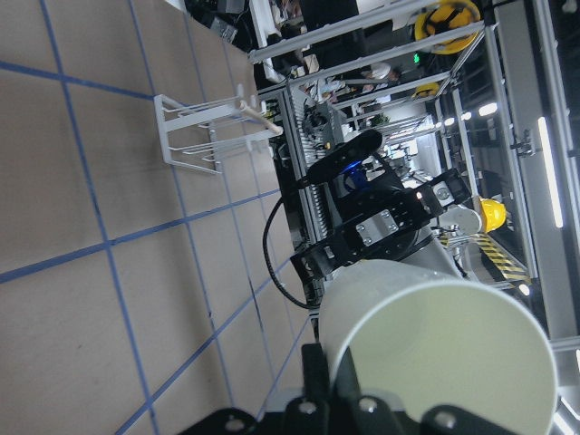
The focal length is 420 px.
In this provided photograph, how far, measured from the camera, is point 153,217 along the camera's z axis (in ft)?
2.68

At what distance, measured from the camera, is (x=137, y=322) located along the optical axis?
0.72 meters

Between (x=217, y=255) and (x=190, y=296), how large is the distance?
15.6 cm

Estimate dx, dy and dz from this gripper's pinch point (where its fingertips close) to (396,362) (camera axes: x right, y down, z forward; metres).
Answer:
(0.038, 0.012, 0.043)

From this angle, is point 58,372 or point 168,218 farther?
point 168,218

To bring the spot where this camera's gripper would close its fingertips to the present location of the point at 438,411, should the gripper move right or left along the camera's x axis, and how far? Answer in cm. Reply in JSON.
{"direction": "right", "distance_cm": 2.5}

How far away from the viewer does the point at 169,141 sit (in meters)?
0.91

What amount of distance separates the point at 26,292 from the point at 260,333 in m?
0.75

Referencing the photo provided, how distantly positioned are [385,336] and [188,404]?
71.7cm

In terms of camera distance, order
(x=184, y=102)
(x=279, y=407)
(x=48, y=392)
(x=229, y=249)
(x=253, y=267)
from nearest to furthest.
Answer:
1. (x=279, y=407)
2. (x=48, y=392)
3. (x=184, y=102)
4. (x=229, y=249)
5. (x=253, y=267)

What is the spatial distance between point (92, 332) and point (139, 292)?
130 millimetres

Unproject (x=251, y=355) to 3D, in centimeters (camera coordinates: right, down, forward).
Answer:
(-11.2, 36.7, 110.5)

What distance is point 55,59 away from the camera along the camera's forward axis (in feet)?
2.09

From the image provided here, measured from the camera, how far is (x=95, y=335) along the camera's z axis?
0.62 meters

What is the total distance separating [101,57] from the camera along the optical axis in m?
0.74

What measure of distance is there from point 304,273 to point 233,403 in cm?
75.0

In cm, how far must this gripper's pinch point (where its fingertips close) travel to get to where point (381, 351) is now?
5.5

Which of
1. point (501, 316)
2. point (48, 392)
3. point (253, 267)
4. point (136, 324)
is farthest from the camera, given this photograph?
point (253, 267)

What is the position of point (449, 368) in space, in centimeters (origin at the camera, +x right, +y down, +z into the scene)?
(7.0, 6.9, 19.0)

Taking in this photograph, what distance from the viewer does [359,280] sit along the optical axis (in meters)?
0.17

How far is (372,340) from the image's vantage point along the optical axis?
0.21 meters

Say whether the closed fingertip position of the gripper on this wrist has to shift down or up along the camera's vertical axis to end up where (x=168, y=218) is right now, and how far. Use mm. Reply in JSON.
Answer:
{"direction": "up", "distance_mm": 54}

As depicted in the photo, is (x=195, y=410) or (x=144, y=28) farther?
(x=144, y=28)

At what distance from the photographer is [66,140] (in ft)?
2.08

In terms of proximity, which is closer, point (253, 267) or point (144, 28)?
point (144, 28)

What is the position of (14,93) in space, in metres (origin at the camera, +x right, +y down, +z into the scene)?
(-0.374, -0.165, 0.560)

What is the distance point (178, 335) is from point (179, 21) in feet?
2.57
